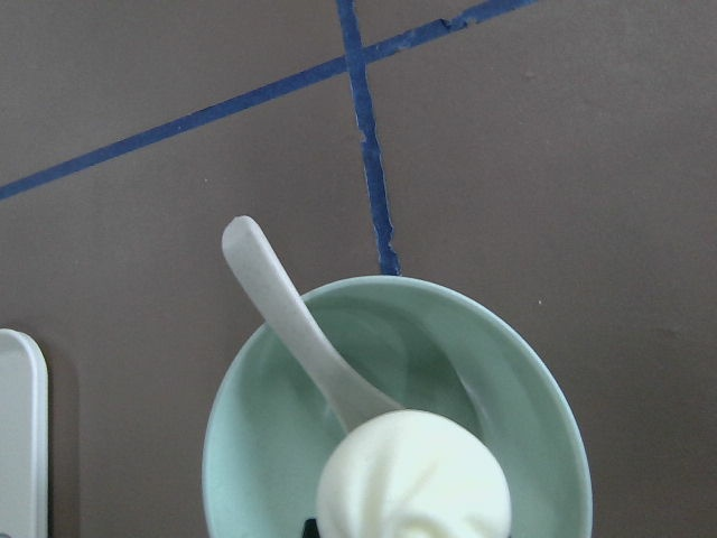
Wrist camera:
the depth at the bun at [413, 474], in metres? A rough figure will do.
It's roughly 0.13 m from the lens.
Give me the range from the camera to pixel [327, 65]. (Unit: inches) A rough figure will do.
11 in.
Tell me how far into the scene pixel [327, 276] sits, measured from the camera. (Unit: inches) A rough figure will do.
Roughly 10 in from the viewpoint.
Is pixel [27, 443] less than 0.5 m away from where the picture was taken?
Yes.
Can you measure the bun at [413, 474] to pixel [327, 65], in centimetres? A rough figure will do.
It comes to 22 cm.
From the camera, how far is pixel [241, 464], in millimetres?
Its depth is about 214 mm.
